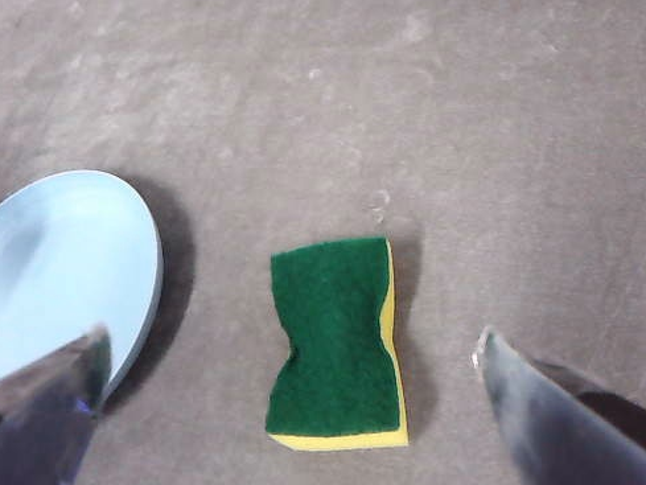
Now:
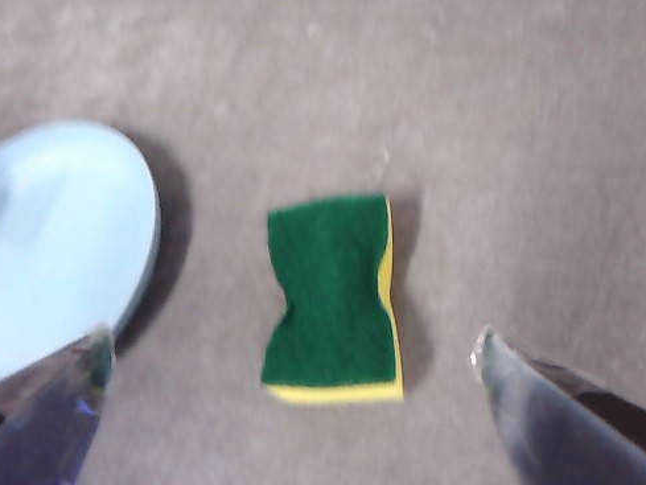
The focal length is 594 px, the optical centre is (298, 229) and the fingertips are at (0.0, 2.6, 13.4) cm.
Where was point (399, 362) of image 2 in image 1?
[403, 408]
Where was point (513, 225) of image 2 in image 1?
[512, 266]
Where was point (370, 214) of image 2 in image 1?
[371, 256]
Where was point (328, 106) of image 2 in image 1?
[329, 149]
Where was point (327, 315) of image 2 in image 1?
[330, 359]
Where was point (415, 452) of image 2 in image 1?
out of view
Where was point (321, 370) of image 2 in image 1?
[326, 417]
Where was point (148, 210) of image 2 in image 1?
[151, 252]
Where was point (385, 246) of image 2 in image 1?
[386, 288]
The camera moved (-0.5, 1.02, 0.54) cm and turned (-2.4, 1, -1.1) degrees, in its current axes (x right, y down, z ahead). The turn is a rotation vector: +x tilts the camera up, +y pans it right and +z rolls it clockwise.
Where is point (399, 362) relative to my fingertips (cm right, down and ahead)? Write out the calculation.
Match in image 1: (403, 408)
Lens distortion: small, but the parallax is too slight for a reliable depth
Estimated depth ≈ 27.8 cm
Right of the camera = (x − centre x) × depth ÷ focal length = (399 − 298) × 27.8 ÷ 594 = 4.7 cm
Down from the camera = (y − centre y) × depth ÷ focal length = (362 − 229) × 27.8 ÷ 594 = 6.2 cm
Offset = (right, down, depth) − fingertips = (4.7, 6.2, 27.8) − (0.0, 2.6, 13.4) = (4.7, 3.6, 14.4) cm
Between the fingers? no
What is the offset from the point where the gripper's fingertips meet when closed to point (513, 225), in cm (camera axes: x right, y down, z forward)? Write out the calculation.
Match in image 1: (512, 266)
Lens distortion: small
Without the rotation = (512, 266) rotated by (2.4, -1, 1.1) degrees = (499, 245)
Disparity in y = 245 − 225 = 20 px
Pixels from centre = 245 − 229 = 16 px
Depth = (focal length × move down − pixels from centre × move ahead) ÷ disparity = (594 × 1.02 − 16 × 0.54) ÷ 20 = (605.88 − 8.64) ÷ 20 = 597.24 ÷ 20 = 29.9 cm
Right of the camera = (x − centre x) × depth ÷ focal length = (513 − 298) × 29.9 ÷ 594 = 10.8 cm
Down from the camera = (y − centre y) × depth ÷ focal length = (225 − 229) × 29.9 ÷ 594 = -0.2 cm
Offset = (right, down, depth) − fingertips = (10.8, -0.2, 29.9) − (0.0, 2.6, 13.4) = (10.8, -2.8, 16.5) cm
Between the fingers? no
